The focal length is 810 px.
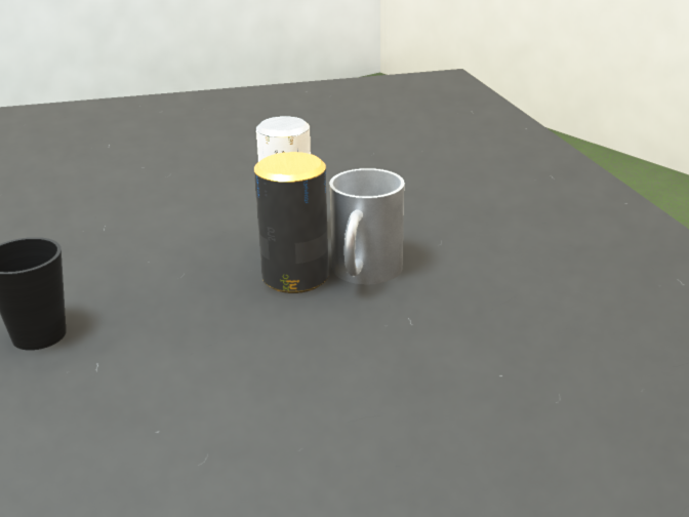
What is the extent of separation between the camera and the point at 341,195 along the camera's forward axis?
2.468 feet

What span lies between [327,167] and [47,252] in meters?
0.439

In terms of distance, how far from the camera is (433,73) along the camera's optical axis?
56.97 inches

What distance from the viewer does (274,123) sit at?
805 mm

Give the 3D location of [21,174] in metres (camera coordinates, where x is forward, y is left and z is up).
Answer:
(1.052, 0.423, 0.109)

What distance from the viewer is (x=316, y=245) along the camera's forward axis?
75.6cm

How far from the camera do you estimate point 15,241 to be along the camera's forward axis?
70.2cm

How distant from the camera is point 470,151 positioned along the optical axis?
43.35 inches

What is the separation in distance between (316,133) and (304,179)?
469 mm

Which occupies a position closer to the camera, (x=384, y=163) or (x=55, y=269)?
(x=55, y=269)

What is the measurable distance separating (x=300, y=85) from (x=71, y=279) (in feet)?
2.288

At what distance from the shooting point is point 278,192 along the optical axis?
72.1 cm

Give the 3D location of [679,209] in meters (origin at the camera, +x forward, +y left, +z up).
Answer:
(2.704, -1.121, 0.163)

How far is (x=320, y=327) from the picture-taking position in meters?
0.721

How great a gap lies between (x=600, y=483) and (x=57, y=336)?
0.460m

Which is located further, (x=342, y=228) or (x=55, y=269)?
(x=342, y=228)

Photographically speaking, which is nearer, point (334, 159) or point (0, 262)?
point (0, 262)
